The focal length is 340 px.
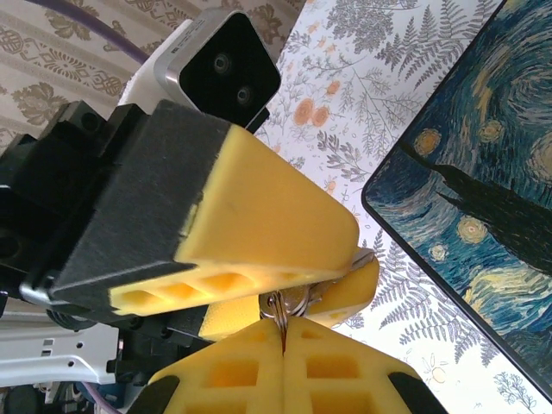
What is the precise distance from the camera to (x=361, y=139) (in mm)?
371

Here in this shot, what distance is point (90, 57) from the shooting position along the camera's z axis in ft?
1.693

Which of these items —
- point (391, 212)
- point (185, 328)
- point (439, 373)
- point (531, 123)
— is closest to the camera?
point (185, 328)

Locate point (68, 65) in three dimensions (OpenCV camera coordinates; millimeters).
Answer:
(-320, -216, 508)

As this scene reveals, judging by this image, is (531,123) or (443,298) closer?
(531,123)

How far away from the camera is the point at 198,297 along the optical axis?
0.263 ft

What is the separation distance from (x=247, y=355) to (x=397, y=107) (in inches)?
12.94

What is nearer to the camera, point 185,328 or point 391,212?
point 185,328

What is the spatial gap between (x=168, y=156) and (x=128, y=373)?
0.369m

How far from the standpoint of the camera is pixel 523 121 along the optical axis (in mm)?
168

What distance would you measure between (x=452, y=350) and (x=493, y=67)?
0.636ft

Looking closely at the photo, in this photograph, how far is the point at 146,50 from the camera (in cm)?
54.5

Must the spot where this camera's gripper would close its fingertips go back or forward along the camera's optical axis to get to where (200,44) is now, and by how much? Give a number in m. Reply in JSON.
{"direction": "forward", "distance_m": 0.033}

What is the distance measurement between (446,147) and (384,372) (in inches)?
6.70

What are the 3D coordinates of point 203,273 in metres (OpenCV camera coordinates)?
(-0.015, 0.013, 0.067)

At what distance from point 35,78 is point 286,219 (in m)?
0.592

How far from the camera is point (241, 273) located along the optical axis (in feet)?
0.232

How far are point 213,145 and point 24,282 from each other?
0.067 metres

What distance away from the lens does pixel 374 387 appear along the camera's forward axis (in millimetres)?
59

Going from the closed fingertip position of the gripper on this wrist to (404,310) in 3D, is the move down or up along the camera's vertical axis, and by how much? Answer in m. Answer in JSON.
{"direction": "down", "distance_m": 0.052}

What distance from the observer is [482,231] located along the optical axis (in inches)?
6.74

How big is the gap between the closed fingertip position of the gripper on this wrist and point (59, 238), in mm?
70

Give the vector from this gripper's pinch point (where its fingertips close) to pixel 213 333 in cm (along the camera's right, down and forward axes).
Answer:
(-2.3, 0.8, 2.1)

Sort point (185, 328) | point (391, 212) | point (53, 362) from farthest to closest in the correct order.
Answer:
point (53, 362) > point (391, 212) > point (185, 328)

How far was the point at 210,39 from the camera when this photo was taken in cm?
12.7

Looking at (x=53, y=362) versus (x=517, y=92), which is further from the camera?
(x=53, y=362)

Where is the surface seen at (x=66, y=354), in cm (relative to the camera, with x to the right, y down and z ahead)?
(-21.7, 15.2, 34.1)
